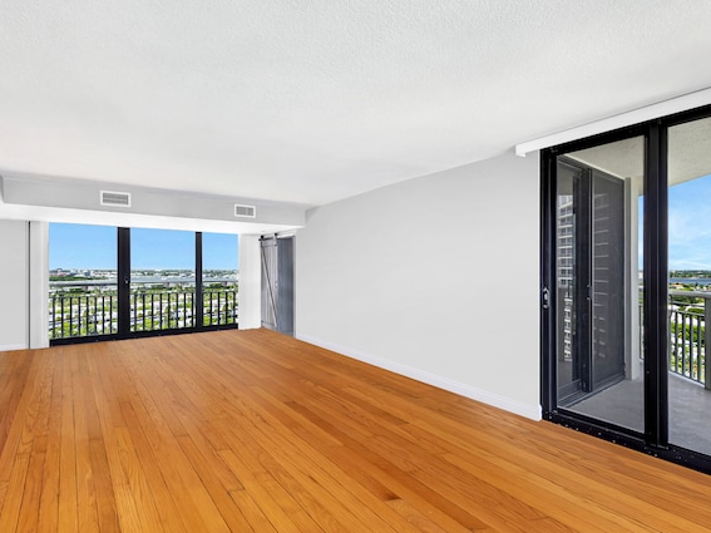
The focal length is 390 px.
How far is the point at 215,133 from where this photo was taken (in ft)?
9.20

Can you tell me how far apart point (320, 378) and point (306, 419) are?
1139mm

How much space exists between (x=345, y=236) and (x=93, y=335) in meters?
4.59

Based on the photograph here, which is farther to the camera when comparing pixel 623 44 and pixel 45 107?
pixel 45 107

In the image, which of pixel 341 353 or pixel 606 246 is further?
pixel 341 353

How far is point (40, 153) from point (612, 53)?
4077mm

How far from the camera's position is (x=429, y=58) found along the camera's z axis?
180 centimetres

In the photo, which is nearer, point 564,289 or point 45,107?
point 45,107

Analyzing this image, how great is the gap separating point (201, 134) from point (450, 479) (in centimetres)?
274

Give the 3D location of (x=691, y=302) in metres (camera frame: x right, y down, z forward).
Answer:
(2.54, 0.28, 2.97)

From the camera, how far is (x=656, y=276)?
2400 mm

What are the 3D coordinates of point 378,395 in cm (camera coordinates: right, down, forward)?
(20, 116, 351)

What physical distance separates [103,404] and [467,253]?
335cm

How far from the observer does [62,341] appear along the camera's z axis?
6120mm

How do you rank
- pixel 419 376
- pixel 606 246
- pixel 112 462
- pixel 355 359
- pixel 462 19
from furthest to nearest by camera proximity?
pixel 355 359 → pixel 419 376 → pixel 606 246 → pixel 112 462 → pixel 462 19

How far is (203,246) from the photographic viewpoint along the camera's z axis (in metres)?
7.54

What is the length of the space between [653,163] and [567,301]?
3.91 ft

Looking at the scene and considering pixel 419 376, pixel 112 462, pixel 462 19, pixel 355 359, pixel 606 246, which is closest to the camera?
pixel 462 19

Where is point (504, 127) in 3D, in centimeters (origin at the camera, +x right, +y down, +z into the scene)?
(102, -95, 269)

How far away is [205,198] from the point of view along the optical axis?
5.32 metres

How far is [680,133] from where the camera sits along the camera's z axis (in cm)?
245

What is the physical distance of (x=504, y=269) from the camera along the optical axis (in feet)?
10.7

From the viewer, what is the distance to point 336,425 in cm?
282
